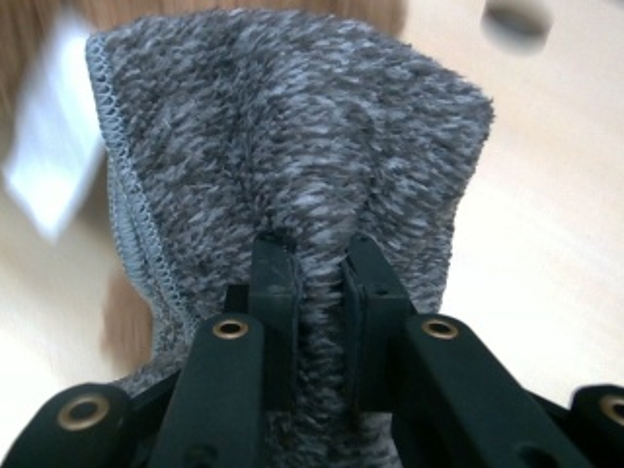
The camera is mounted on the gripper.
How far is the grey cloth at pixel (299, 155) from me, looking through this camera? Use a full sentence.
The grey cloth at pixel (299, 155) sits 9.2 cm from the camera.
For this image, is the camera closer to the point at (184, 307) or not, when compared with the point at (570, 36)? Answer yes or no.
Yes
I want to know how far the point at (468, 71) is from the camera. Use a full sentence.
Looking through the camera, the point at (468, 71) is about 29.6 cm away.
How much further from the camera does the point at (521, 110) appear to be than the point at (127, 209)? Use a full sentence.
The extra depth of the point at (521, 110) over the point at (127, 209) is 18.6 cm.
How far from the grey cloth at pixel (299, 155) is the point at (127, 209)? Use a full sentence.
The distance of the point at (127, 209) from the grey cloth at pixel (299, 155) is about 4.6 cm.
Could you work out the distance between the point at (184, 307) and the point at (468, 71)? Use a full sentence.
In the real scene, the point at (184, 307) and the point at (468, 71) are separated by 26.9 cm, point to point.
From where this photo was taken, how far away is the point at (174, 270)? Use a full sentence.
The range from the camera to the point at (174, 270) is 10.1 cm.
